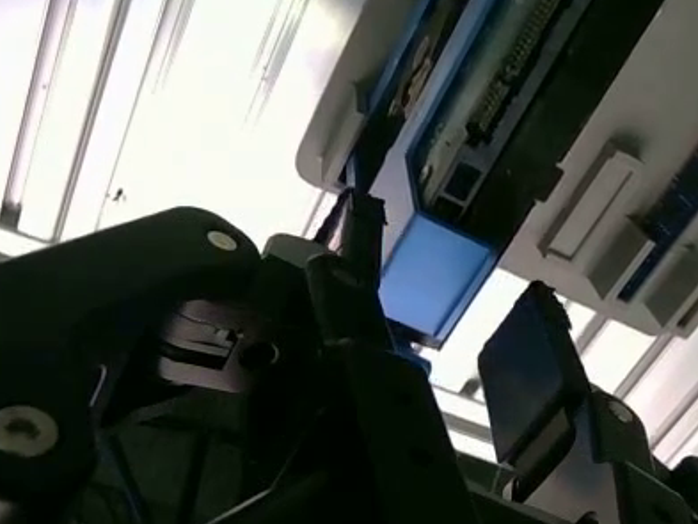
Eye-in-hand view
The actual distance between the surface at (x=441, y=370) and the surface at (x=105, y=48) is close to 21.6 cm.
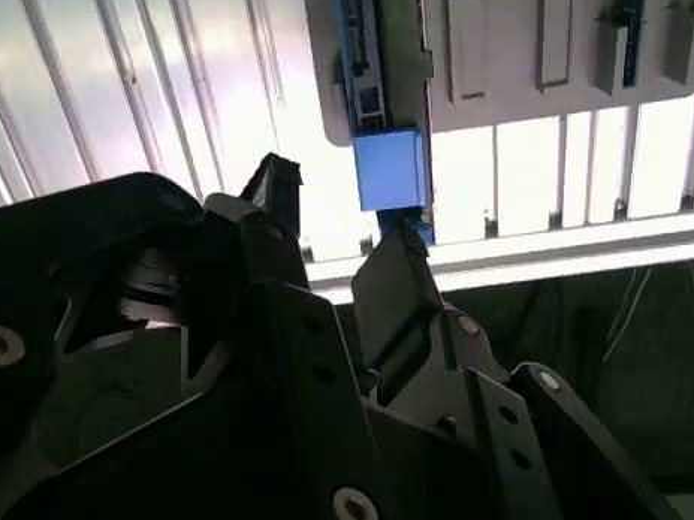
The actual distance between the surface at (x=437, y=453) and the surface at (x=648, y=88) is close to 30.8 cm.
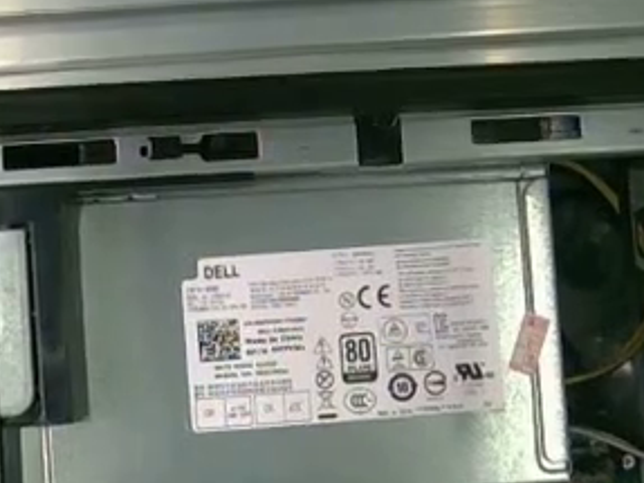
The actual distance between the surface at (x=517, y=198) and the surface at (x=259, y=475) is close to 9.4 cm.
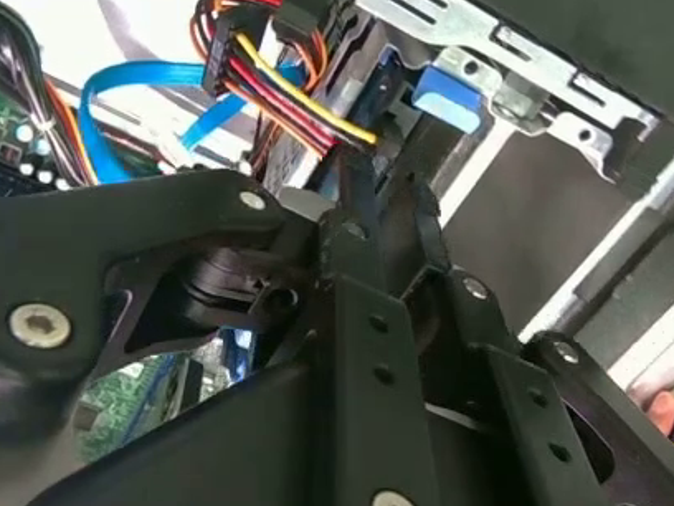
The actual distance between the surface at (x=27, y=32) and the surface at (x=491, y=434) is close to 23.0 cm.
